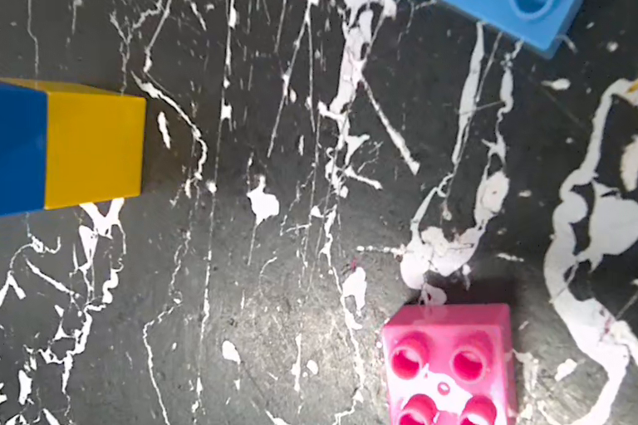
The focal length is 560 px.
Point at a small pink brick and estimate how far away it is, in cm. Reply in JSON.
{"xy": [446, 346], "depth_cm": 14.2}
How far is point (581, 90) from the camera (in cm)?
13.9
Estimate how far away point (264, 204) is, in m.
0.178
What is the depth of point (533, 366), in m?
0.154
